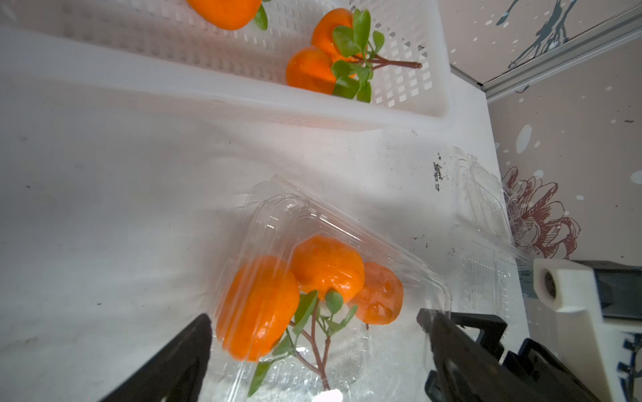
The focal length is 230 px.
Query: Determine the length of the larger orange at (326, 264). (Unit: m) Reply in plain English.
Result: About 0.063 m, I think.
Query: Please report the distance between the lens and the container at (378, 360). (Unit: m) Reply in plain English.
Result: About 0.259 m from the camera.
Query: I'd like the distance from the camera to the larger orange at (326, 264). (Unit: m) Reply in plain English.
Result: Around 0.179 m.
